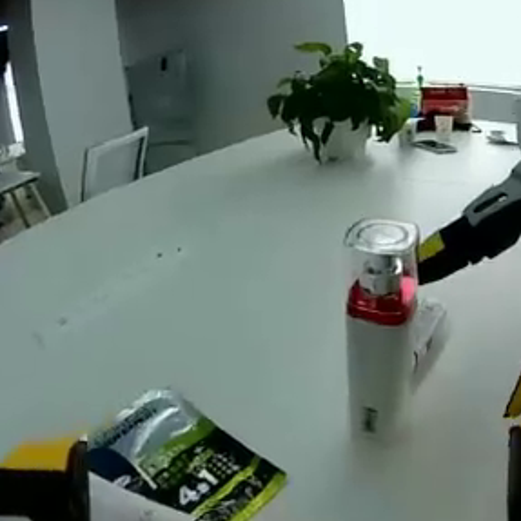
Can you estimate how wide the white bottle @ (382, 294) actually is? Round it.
approximately 4 centimeters
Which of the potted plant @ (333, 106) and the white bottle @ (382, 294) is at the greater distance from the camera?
the potted plant
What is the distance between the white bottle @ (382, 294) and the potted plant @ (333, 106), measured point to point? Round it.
approximately 81 centimeters
